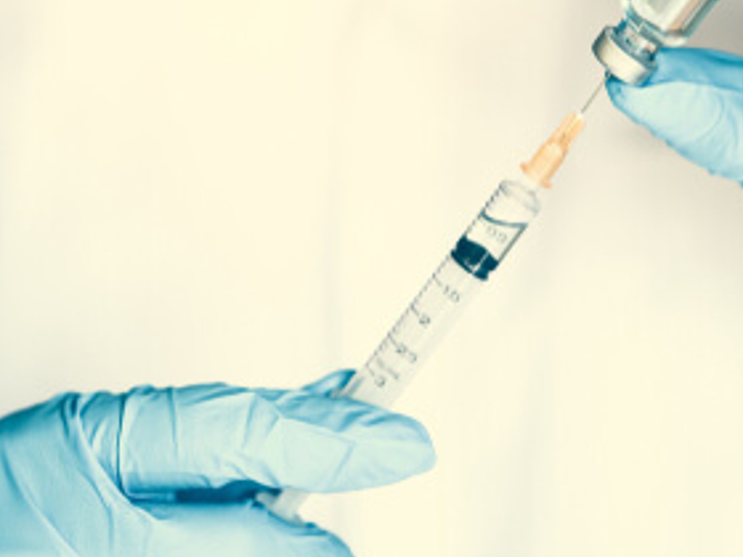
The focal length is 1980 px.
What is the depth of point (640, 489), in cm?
37.7
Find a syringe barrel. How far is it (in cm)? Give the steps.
Pixel: (436, 306)
Opposite edges: (277, 513), (532, 181)
Apparent size = sqrt((532 - 277)**2 + (513 - 181)**2) = 419 px
Physical size ~ 7.1 cm
Distance = focal length * physical size / apparent size = 1980 * 7.1 / 419 = 33.6 cm
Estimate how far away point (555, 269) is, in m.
0.383
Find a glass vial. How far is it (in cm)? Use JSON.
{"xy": [664, 1], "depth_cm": 32.7}
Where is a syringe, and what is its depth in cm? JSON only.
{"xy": [518, 197], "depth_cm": 33.3}
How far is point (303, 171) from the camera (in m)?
0.388
